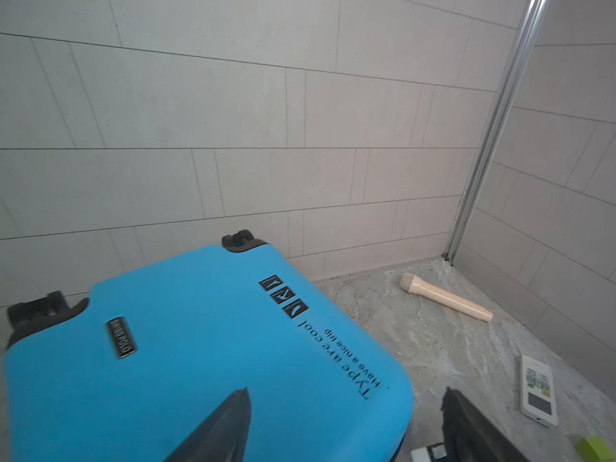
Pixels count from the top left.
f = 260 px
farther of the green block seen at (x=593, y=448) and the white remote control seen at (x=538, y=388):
white remote control
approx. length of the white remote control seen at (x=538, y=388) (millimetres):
124
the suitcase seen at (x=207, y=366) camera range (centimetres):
25
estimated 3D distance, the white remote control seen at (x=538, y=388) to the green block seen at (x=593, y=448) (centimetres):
10
